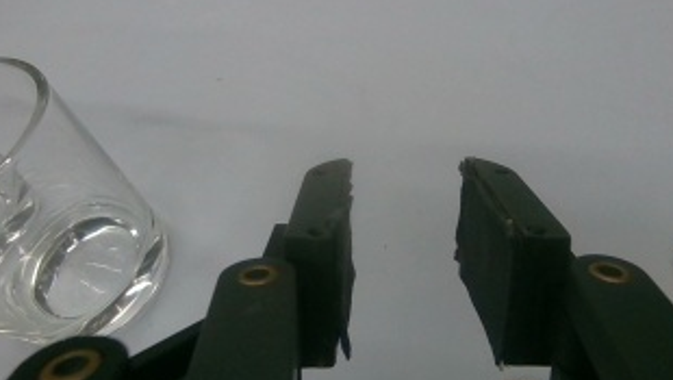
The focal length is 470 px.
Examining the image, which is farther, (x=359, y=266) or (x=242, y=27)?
(x=242, y=27)

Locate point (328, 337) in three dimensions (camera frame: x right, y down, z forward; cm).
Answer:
(-0.1, 2.5, 8.0)

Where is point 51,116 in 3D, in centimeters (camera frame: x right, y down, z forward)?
(-8.1, -2.1, 13.8)

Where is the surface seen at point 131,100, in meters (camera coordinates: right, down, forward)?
(-0.114, -0.050, 0.267)

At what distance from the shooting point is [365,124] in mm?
220

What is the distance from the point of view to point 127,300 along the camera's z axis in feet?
0.62

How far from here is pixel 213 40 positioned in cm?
28.4

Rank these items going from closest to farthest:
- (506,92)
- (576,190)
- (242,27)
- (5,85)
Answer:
(5,85)
(576,190)
(506,92)
(242,27)

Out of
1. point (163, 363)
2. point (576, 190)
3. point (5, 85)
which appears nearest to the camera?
point (163, 363)

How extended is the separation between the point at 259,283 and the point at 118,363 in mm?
20

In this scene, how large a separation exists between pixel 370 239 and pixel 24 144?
116 millimetres

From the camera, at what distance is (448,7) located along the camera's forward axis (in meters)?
0.26

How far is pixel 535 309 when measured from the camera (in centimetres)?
7.3

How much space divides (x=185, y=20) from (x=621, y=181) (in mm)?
265

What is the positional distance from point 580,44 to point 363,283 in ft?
0.52

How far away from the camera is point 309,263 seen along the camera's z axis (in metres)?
0.08

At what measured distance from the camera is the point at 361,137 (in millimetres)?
216

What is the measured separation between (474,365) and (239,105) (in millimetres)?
167

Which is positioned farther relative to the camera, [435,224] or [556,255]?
[435,224]

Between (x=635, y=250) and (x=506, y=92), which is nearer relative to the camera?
(x=635, y=250)

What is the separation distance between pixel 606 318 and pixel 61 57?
13.51 inches

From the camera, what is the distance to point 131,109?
263 mm

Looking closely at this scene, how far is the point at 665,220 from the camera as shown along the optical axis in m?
0.16
